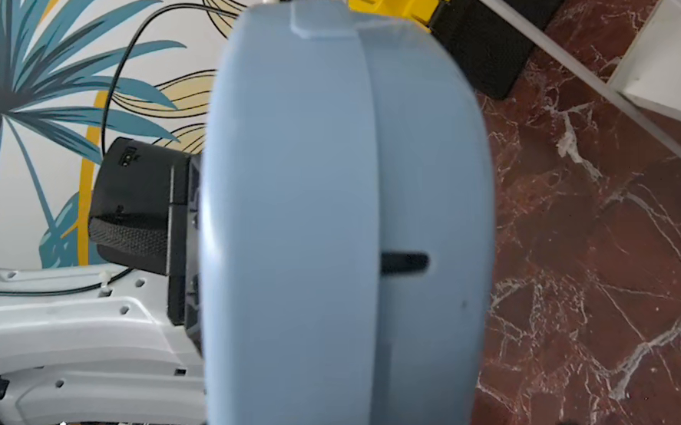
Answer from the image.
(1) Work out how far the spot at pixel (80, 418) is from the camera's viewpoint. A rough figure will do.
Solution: Approximately 44 cm.
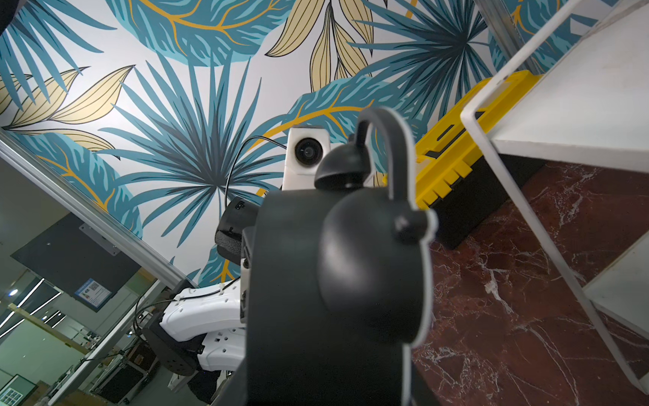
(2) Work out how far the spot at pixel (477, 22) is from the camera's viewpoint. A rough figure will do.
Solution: Approximately 64 cm.
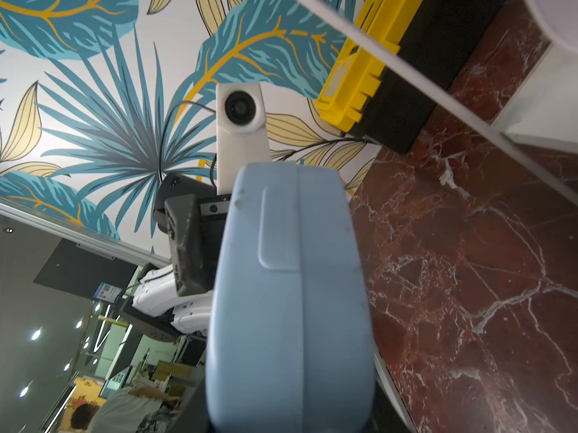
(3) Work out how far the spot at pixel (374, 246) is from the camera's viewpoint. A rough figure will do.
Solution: Approximately 47 cm.
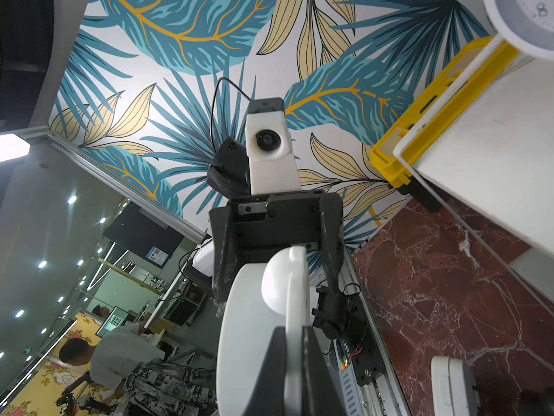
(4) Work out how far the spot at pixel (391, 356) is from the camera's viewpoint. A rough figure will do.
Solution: Approximately 47 cm.
